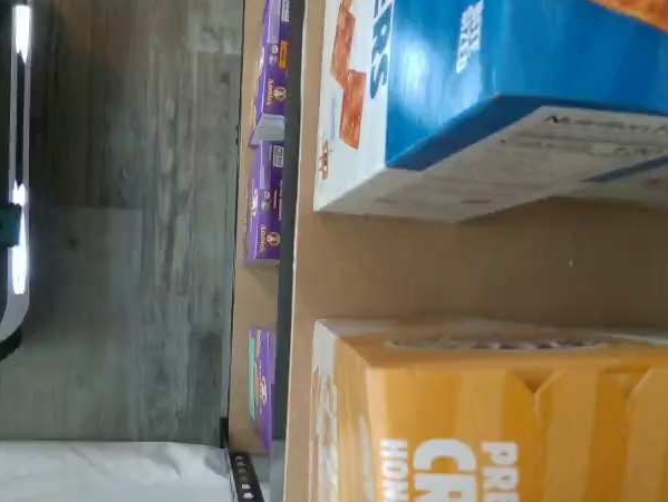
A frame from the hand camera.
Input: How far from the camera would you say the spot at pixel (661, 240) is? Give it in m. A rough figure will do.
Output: approximately 0.37 m
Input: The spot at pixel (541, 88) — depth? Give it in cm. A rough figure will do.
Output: approximately 12 cm
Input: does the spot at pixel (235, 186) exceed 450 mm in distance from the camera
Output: yes
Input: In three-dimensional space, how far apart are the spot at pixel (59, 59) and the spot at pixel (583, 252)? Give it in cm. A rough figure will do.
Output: approximately 91 cm
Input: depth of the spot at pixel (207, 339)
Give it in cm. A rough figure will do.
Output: approximately 105 cm
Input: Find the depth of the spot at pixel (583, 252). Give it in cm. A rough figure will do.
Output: approximately 36 cm
